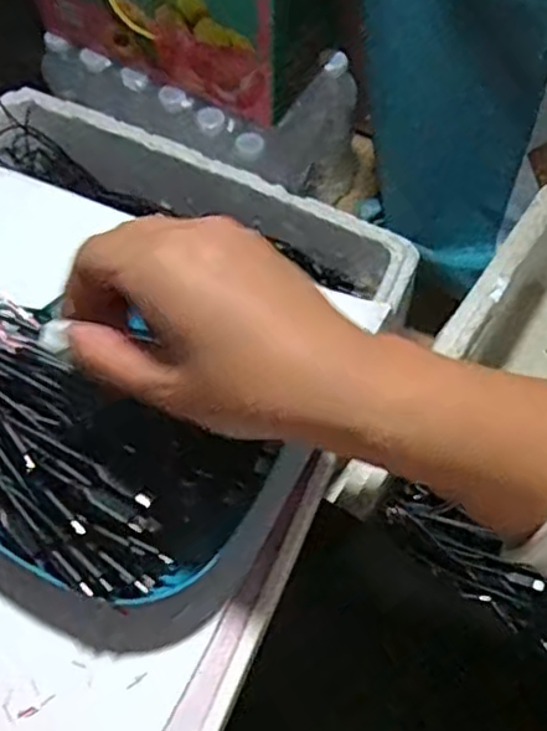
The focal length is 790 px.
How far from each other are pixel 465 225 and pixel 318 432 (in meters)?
0.588

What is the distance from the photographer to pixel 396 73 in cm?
70.0

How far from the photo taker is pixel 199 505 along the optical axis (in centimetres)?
34.7

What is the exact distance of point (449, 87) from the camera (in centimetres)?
69.2

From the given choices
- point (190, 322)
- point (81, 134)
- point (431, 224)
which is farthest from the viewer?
point (81, 134)

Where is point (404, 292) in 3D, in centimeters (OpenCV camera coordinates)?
(13.3, -7.4, 79.2)

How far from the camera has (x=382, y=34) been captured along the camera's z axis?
0.673 m

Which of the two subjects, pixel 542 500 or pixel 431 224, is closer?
pixel 542 500

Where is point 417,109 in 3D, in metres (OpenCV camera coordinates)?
(0.135, -0.239, 0.723)

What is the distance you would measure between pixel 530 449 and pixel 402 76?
513 mm

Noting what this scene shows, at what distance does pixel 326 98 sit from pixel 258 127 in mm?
115

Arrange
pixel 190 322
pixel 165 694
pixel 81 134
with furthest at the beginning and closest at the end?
pixel 81 134 > pixel 165 694 > pixel 190 322

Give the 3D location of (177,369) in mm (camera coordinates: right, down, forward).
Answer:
(-33, 1, 281)

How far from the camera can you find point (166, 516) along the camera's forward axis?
0.341 meters

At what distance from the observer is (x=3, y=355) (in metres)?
0.357

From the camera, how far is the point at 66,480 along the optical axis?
33.9 cm

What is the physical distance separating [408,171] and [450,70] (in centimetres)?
12.3

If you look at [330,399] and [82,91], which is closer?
[330,399]

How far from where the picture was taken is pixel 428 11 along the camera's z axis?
0.637m

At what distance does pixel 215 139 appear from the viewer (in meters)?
0.908

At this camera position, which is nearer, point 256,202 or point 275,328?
point 275,328

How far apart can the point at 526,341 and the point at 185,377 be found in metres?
0.619

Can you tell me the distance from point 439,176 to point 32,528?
572 mm
